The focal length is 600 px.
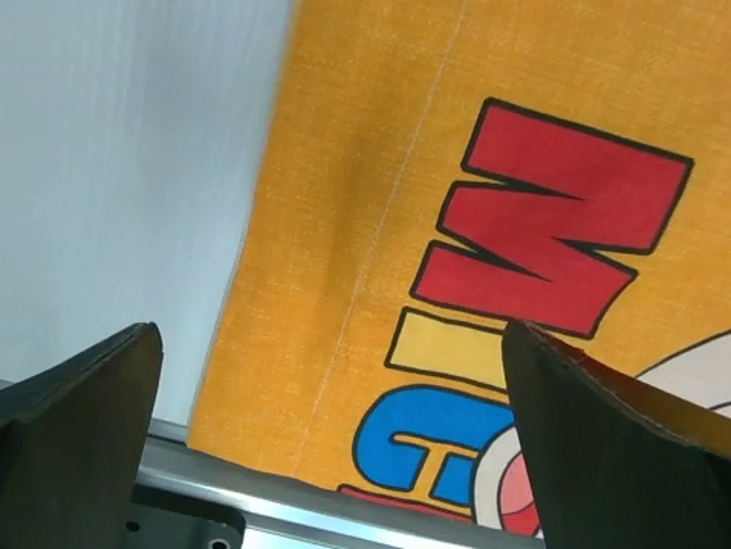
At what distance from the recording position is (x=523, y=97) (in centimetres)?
19.8

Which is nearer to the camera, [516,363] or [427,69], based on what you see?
[516,363]

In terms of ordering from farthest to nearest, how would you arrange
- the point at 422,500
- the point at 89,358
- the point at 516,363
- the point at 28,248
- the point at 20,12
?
the point at 422,500 > the point at 28,248 > the point at 20,12 > the point at 516,363 > the point at 89,358

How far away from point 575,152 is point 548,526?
128 mm

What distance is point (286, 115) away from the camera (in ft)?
0.651

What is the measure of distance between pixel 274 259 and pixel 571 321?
11.5 cm

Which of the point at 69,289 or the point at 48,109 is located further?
the point at 69,289

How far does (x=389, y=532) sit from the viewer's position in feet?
0.918

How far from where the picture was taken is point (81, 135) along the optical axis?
0.656ft

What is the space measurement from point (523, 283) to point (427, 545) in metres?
0.139

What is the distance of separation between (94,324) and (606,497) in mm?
200

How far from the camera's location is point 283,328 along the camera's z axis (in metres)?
0.232

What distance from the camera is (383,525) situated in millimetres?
278

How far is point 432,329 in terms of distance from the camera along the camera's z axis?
0.766ft

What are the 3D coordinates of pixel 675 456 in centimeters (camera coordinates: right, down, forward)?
(3.9, 2.3, 7.7)

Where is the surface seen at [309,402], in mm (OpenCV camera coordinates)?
(-23, 53, 247)

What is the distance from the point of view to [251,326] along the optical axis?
232 millimetres

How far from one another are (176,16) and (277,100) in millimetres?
41

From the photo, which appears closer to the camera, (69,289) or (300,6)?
(300,6)

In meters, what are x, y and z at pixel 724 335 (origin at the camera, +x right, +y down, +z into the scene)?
(0.135, 0.023, 0.233)

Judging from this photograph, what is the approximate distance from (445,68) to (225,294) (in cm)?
11.4

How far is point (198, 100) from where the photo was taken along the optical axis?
0.643 ft

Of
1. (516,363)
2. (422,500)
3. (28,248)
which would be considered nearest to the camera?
(516,363)
